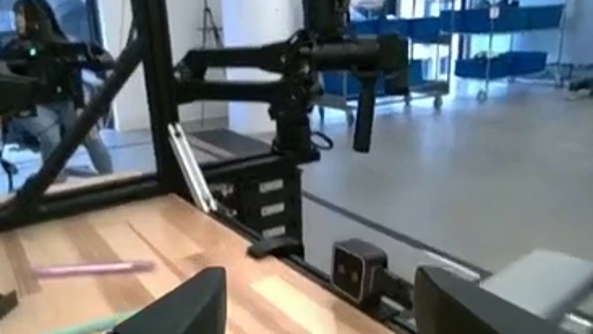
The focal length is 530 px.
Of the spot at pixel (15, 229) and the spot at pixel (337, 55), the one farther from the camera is the spot at pixel (337, 55).
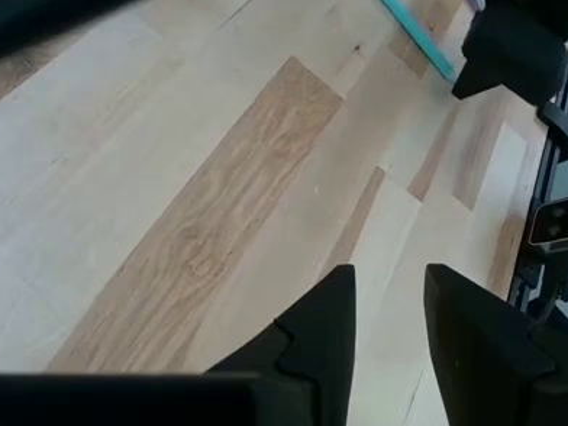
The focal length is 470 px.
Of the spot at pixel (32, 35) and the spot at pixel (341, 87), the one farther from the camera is the spot at pixel (341, 87).
